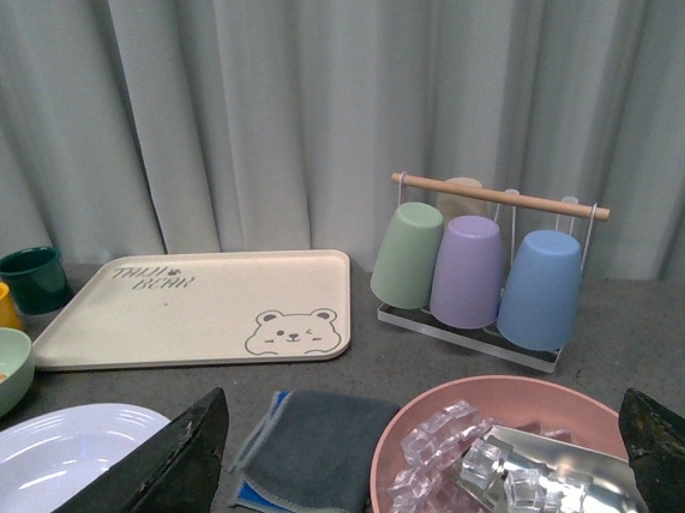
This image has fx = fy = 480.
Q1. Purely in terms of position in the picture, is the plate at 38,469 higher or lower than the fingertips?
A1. In the picture, the plate at 38,469 appears lower than the fingertips.

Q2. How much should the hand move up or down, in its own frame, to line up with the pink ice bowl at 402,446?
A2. It's 8.4 inches down.

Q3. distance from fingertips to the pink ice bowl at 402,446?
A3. Approximately 11.0 inches.

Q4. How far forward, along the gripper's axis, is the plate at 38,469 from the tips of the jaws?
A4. I'd say 7.9 inches.

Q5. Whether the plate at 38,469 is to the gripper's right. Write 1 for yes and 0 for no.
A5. 0

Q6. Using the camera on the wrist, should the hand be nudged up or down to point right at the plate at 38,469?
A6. Needs to go down.

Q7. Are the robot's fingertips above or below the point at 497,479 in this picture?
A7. The robot's fingertips appear above the point at 497,479 in the picture.

